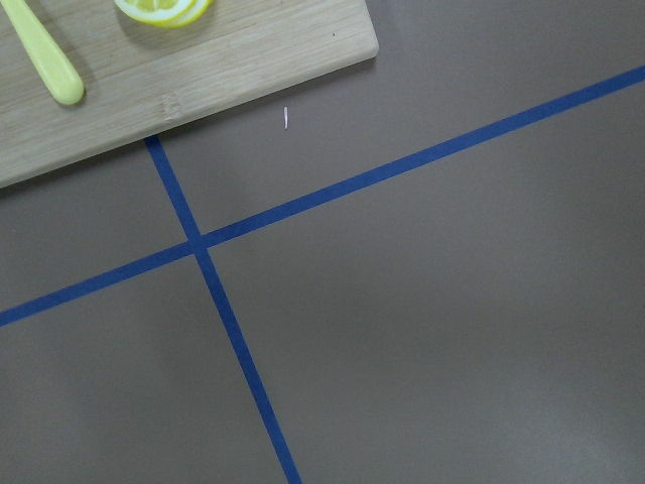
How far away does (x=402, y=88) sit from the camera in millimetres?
323

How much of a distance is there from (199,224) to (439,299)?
0.18m

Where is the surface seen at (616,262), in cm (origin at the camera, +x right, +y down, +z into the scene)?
(21.4, 1.6, 34.0)

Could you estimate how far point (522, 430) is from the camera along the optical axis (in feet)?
1.16

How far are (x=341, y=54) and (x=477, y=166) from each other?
0.401 feet

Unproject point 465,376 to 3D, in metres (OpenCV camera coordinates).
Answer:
(0.106, 0.102, 0.349)

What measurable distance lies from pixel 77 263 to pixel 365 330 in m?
0.21

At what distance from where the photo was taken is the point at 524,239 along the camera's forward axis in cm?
33.7

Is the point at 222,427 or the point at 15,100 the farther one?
the point at 222,427

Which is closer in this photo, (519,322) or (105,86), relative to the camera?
(105,86)

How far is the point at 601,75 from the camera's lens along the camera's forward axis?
0.32 metres

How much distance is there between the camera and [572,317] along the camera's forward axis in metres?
0.34

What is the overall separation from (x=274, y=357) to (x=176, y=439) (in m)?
0.10

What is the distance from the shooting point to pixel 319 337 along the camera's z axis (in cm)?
34.4

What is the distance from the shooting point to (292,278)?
13.32 inches

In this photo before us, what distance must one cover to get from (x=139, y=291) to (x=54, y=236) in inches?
2.80

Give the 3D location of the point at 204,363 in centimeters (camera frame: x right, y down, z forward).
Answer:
(-8.9, 9.1, 34.5)

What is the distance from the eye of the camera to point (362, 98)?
12.74 inches

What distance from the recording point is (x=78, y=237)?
0.33 m

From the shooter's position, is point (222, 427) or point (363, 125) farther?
point (222, 427)

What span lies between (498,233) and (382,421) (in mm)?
165
